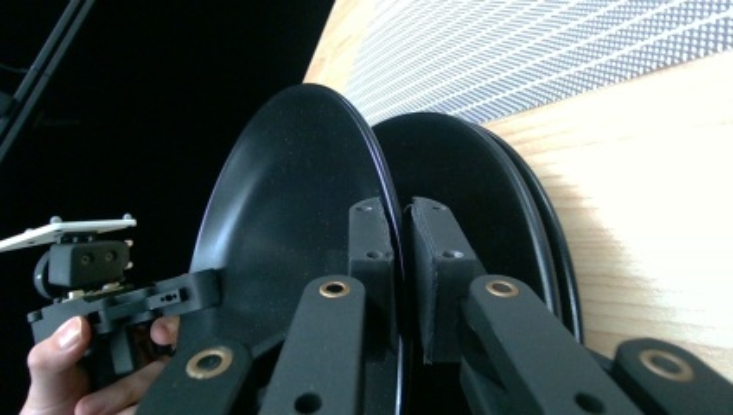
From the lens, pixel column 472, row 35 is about 225mm away.
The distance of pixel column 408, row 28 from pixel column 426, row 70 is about 73mm.
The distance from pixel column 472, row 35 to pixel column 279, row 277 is 180mm.
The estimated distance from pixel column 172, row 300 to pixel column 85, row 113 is 992mm.
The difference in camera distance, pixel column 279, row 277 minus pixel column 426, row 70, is -65mm.
